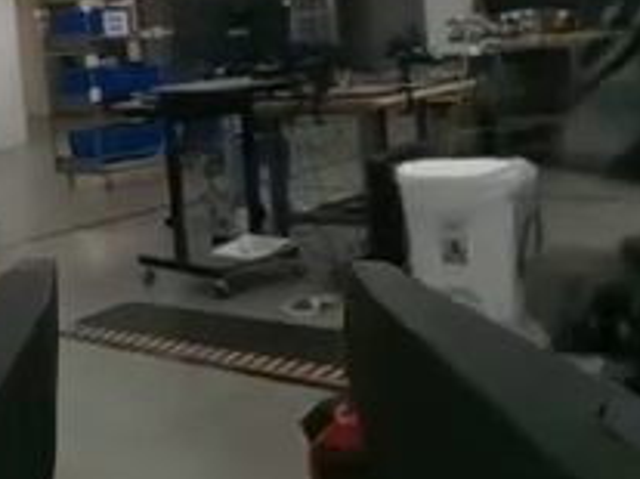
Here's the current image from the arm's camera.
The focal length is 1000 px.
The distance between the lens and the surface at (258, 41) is 4.5 meters.
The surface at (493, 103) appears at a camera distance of 5.4 meters.
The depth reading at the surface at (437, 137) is 5.3 meters.
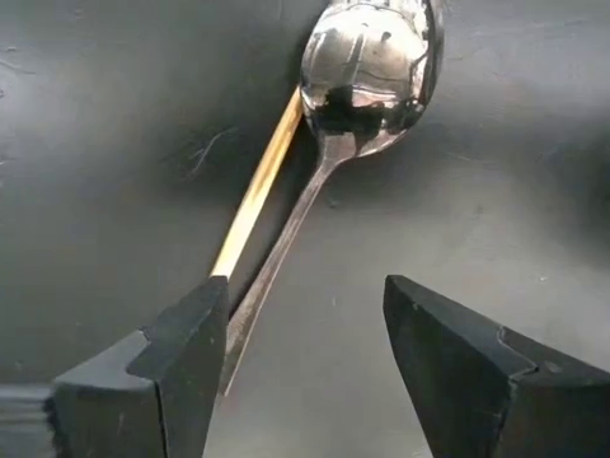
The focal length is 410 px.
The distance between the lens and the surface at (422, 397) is 0.1 meters.
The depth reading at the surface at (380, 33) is 0.1 meters.
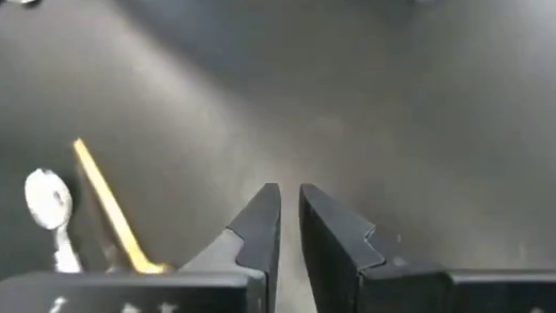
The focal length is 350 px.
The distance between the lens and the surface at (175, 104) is 0.3 meters.
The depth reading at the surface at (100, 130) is 0.3 meters.
